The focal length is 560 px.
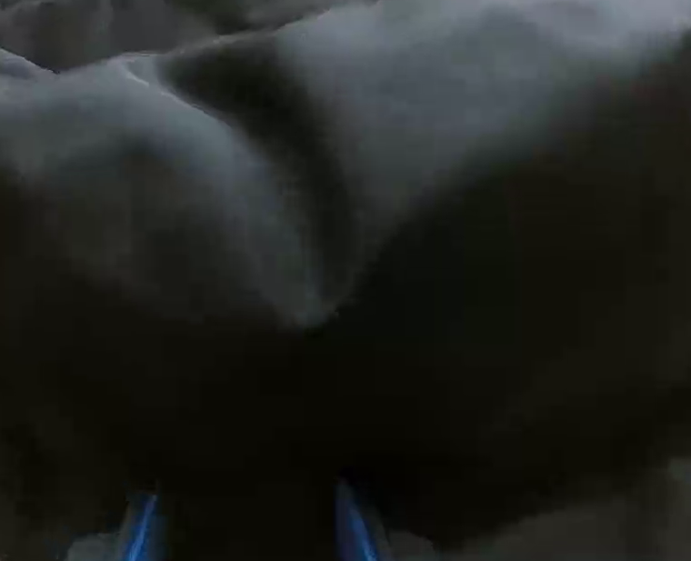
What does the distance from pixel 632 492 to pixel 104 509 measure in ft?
0.397

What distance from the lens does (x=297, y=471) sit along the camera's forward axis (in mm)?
108

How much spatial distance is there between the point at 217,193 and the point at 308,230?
0.054 feet

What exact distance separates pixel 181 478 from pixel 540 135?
0.096 m

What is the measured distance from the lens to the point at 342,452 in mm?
106

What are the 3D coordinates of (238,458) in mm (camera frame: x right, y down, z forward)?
(-21, 35, 105)

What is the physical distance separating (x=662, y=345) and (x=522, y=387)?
0.032m

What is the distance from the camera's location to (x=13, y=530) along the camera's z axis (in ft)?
0.373

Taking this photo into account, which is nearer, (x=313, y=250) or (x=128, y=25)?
(x=313, y=250)

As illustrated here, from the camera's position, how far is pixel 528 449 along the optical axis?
10.7 cm

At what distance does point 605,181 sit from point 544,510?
0.232ft

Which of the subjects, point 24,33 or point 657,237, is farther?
point 24,33

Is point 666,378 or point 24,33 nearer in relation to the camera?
point 666,378

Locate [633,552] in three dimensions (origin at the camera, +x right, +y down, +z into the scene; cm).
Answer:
(6.9, 5.8, 10.5)

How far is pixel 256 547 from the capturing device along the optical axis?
0.113m

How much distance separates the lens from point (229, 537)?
112 millimetres

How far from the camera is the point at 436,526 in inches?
4.43

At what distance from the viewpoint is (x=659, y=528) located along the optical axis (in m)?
0.106

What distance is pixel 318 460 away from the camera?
10.7cm

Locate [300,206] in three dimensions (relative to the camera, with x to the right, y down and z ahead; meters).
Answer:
(-0.007, -0.012, 0.094)

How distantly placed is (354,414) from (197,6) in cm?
13.4
